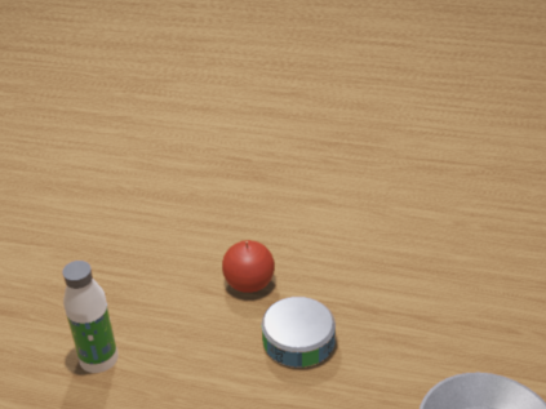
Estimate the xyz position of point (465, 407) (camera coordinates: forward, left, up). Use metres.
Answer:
(0.867, -0.205, -0.216)

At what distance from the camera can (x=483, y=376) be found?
878mm

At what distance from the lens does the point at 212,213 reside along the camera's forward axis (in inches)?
44.70

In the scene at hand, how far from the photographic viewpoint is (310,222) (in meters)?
1.11

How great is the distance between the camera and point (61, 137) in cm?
129.4

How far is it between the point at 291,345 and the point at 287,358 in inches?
0.71

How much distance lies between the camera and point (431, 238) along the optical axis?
42.70 inches

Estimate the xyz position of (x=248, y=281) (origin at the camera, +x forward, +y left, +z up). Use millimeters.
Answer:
(977, 30, -94)

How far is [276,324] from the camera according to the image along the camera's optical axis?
3.028 ft

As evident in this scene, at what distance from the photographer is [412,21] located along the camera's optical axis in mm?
1564

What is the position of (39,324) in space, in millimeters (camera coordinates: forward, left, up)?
(977, 288, -148)

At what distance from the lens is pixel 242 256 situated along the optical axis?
978mm

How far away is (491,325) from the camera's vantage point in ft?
3.16
